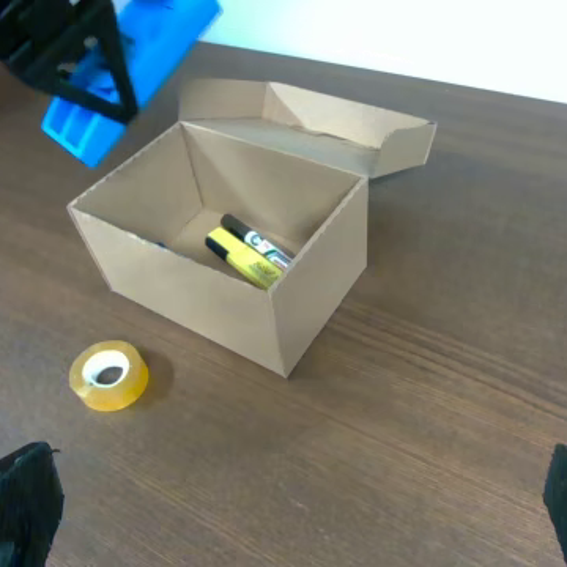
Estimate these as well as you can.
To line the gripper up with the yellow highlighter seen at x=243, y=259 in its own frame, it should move 0.06 metres to the left and 0.10 metres down.
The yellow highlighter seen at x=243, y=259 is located 0.38 metres from the end effector's fingertips.
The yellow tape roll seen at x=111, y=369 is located 0.35 metres from the end effector's fingertips.
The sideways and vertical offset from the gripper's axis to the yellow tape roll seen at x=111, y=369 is 0.16 metres to the left and 0.16 metres down.
